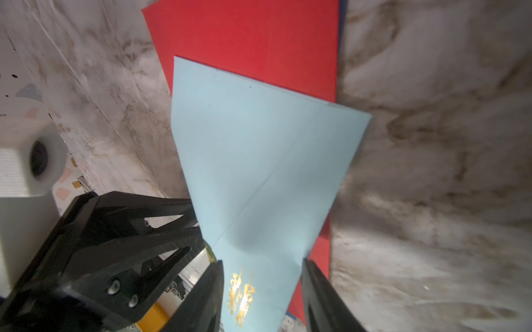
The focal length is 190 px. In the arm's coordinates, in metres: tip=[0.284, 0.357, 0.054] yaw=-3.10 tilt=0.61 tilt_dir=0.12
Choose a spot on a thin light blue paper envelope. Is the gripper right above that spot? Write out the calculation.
Thin light blue paper envelope: at (266, 143)
Spot straight below the gripper: (293, 227)
Offset right in the image ≈ -0.017 m
Offset up in the image ≈ 0.053 m
Image right, in the arm's axes = (cos(yaw), sin(yaw)) = (cos(-3.10), sin(-3.10)) = (-0.999, -0.042)
Image up, in the arm's axes = (-sin(yaw), cos(yaw)) = (0.042, -0.999)
Move = offset right × image right + offset up × image up = -0.017 × (-0.999, -0.042) + 0.053 × (0.042, -0.999) = (0.019, -0.052) m
Goal = tip + move = (0.284, 0.357) + (0.019, -0.052) = (0.303, 0.305) m
Length of the move = √(0.019² + (-0.052)²) = 0.055 m
Lined up (within 0.02 m)? 0.055 ≥ 0.02, so no
